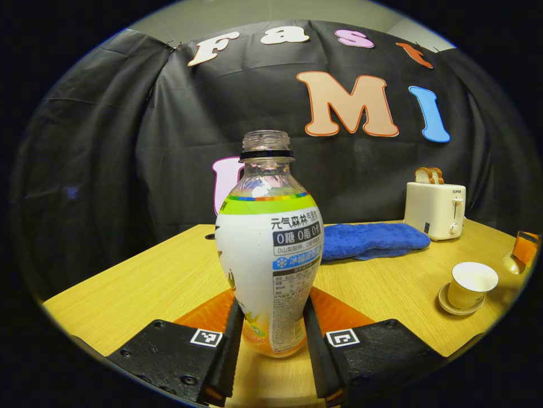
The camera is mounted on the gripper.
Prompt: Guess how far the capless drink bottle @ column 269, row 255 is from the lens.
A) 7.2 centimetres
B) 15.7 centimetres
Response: A

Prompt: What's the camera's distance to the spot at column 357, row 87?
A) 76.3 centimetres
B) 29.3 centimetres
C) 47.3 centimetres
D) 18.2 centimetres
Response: C

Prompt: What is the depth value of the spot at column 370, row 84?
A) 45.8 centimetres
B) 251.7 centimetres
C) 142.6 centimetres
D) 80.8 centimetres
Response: A

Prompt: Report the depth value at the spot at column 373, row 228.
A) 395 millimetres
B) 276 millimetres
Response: A

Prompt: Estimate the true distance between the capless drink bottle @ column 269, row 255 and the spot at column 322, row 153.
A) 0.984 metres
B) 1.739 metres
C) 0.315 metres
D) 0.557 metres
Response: D

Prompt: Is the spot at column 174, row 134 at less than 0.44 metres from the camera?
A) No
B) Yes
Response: A

